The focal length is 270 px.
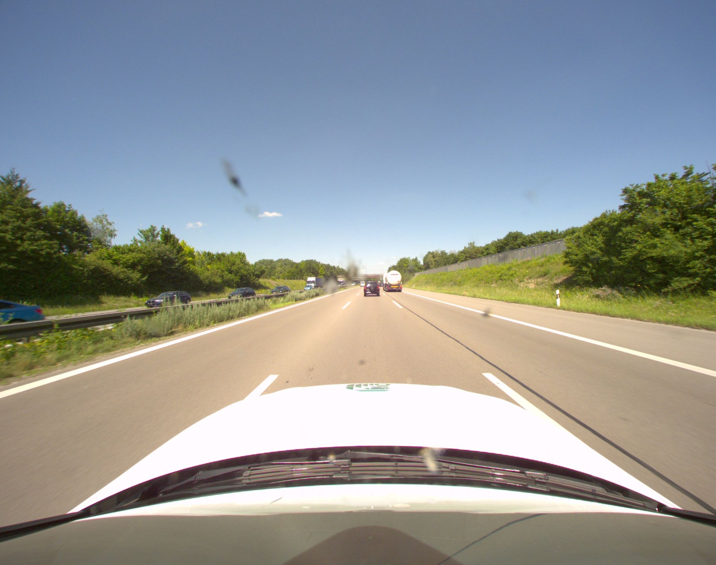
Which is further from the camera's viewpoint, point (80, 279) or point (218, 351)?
point (80, 279)

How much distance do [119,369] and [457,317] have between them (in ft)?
34.7

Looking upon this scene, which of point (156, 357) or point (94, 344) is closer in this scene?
point (156, 357)

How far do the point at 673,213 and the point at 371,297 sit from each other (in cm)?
2117

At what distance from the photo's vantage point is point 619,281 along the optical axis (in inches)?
598

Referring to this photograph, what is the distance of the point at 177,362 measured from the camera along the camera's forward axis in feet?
17.7

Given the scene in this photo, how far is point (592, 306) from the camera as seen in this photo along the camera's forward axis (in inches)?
491

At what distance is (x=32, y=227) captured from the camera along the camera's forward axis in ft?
83.4

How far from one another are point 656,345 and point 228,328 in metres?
11.8

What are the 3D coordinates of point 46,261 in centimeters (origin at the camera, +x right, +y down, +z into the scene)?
(-2721, -180, 2448)

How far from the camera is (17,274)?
80.0 ft

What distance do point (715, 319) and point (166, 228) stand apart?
5407 cm

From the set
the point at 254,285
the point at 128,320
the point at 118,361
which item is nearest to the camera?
the point at 118,361

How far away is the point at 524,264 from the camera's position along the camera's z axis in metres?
30.7

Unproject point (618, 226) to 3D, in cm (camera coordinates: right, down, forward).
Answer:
(1461, -307, 1480)

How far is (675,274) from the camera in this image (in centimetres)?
1223

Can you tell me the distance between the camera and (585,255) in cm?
1746

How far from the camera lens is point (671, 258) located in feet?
40.2

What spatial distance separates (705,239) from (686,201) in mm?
2373

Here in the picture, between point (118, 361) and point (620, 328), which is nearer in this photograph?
point (118, 361)

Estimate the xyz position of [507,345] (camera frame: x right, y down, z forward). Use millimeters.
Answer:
(3505, 1451, 6297)

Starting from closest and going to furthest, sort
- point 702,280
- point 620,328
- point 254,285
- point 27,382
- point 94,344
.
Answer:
point 27,382 < point 94,344 < point 620,328 < point 702,280 < point 254,285

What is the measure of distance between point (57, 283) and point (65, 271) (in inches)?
76.6
